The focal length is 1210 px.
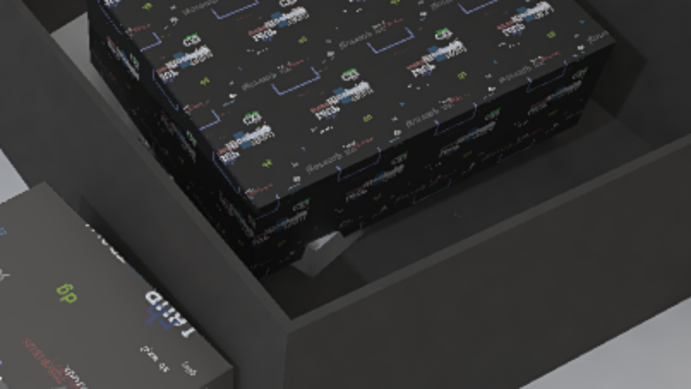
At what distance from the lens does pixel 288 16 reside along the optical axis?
1.899 ft

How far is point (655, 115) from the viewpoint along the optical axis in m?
0.66

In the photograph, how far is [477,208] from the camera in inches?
24.46

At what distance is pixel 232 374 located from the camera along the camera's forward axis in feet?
1.46

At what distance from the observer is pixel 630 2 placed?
0.64m

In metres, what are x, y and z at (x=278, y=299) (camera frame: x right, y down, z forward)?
(-0.031, 0.049, 0.565)

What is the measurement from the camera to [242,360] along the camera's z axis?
0.44m

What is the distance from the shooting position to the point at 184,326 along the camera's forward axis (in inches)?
17.84

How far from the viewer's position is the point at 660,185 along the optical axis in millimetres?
496

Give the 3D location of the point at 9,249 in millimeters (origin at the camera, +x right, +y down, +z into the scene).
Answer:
(-134, 21, 473)

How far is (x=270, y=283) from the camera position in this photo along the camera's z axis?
57.2 cm
